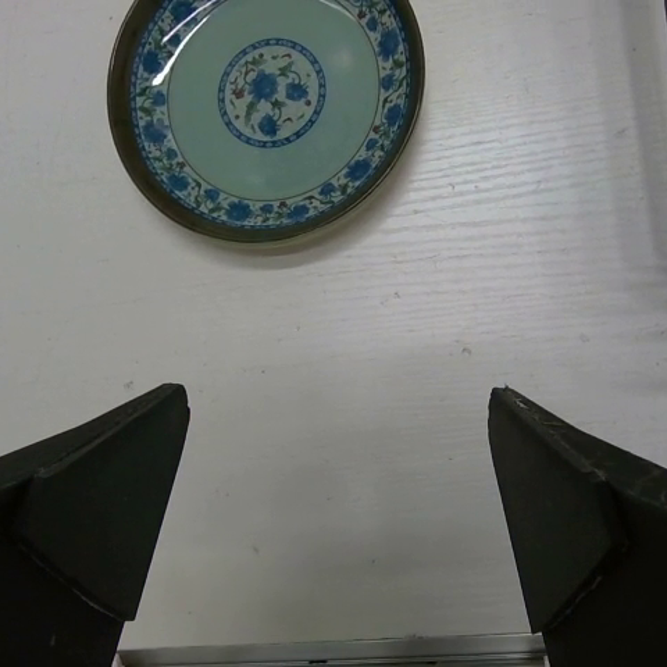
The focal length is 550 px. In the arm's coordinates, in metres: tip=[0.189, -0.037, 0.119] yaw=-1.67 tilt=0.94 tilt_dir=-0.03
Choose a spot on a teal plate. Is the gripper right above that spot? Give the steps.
Teal plate: pixel (263, 114)
Spot straight below the gripper: (366, 386)
Offset right in the picture ~ -0.048 m
Offset up in the picture ~ 0.131 m
Picture right, in the arm's axes = (cos(yaw), sin(yaw)) = (cos(-1.67), sin(-1.67)) = (-0.099, -0.995)
Picture up, in the arm's axes = (-sin(yaw), cos(yaw)) = (0.995, -0.099)
Move = offset right * picture right + offset up * picture up = -0.048 * (-0.099, -0.995) + 0.131 * (0.995, -0.099) = (0.135, 0.035) m
New position = tip + move = (0.189, -0.037) + (0.135, 0.035) = (0.324, -0.002) m
Length of the move = sqrt(0.135**2 + 0.035**2) = 0.139 m
Lined up (within 0.02 m)? 0.139 >= 0.02, so no
